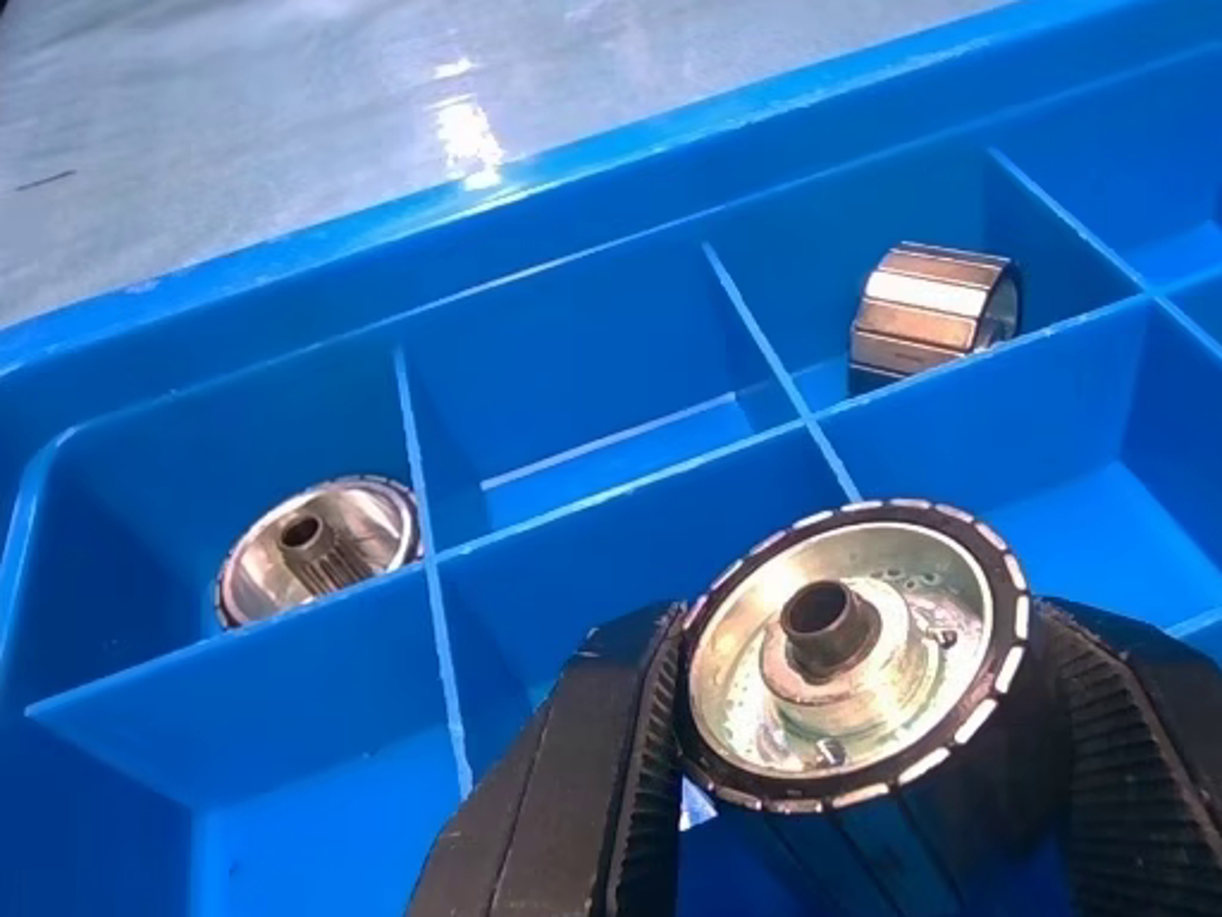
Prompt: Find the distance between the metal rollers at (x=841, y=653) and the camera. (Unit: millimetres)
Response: about 82 mm

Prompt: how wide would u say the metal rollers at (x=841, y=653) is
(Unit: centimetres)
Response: about 3.4 cm

